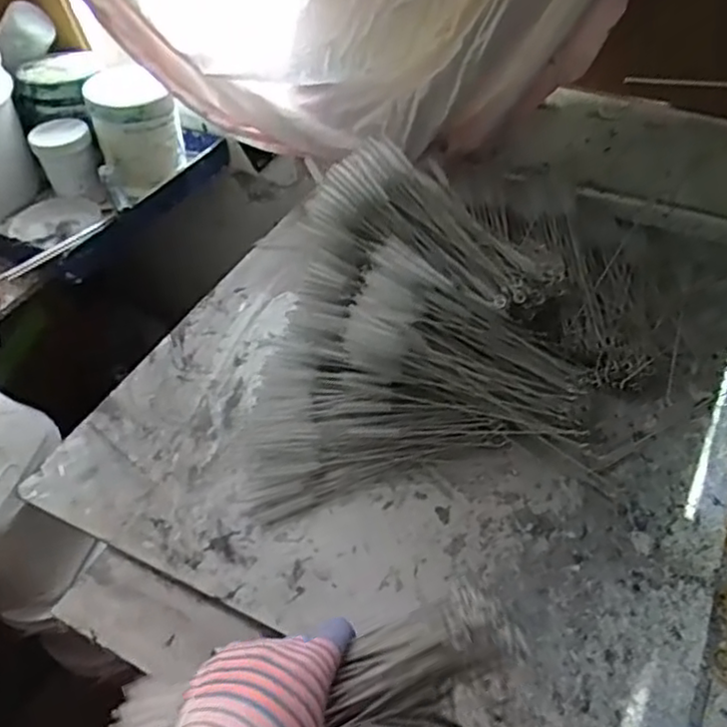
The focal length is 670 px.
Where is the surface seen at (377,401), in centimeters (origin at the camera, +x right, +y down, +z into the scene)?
(1.4, 3.7, 64.1)

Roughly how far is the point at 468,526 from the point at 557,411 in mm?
143

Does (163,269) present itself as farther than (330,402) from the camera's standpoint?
Yes

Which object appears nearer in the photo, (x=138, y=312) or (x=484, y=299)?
(x=484, y=299)

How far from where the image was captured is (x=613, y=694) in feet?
1.585

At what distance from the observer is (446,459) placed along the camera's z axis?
621 millimetres

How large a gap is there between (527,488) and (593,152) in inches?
15.67

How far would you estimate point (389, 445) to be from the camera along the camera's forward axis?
0.619 metres

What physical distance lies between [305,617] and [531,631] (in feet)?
0.596

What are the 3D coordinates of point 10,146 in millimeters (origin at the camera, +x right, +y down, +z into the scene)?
(-464, -285, 908)

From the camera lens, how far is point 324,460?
0.627 meters

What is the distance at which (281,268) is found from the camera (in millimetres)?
805

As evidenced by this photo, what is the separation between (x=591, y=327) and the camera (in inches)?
27.04

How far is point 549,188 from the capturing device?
0.761m

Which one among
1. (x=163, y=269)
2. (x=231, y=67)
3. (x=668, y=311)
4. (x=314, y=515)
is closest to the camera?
(x=314, y=515)

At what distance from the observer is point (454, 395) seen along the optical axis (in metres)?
0.647

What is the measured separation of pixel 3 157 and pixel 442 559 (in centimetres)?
77.2

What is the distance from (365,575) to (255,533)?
0.107m

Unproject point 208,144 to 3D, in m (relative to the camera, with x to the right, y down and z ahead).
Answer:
(-0.224, -0.319, 0.996)

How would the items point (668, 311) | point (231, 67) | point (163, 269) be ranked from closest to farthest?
point (668, 311) → point (231, 67) → point (163, 269)

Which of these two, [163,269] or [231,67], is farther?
[163,269]

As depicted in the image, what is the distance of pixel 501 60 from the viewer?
0.712 m

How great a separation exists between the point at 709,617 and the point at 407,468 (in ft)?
0.920
